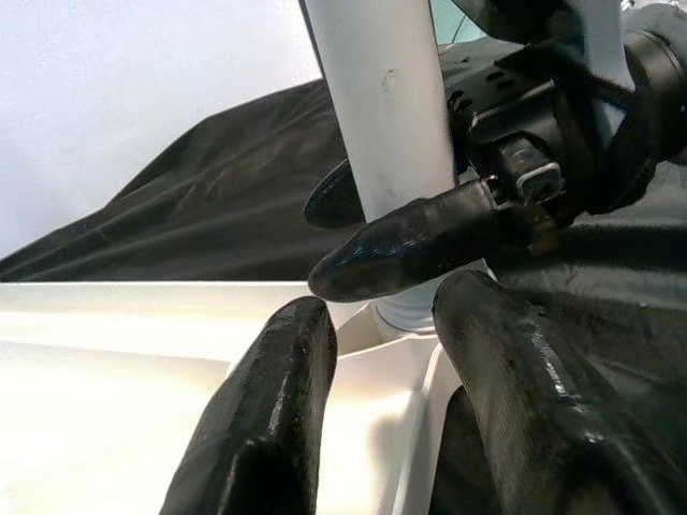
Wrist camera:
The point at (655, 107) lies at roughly 13 cm from the camera.
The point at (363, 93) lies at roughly 13 cm from the camera.
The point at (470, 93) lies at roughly 15 cm from the camera.
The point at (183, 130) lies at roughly 60 cm from the camera.
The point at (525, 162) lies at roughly 13 cm from the camera.
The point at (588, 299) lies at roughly 21 cm from the camera.
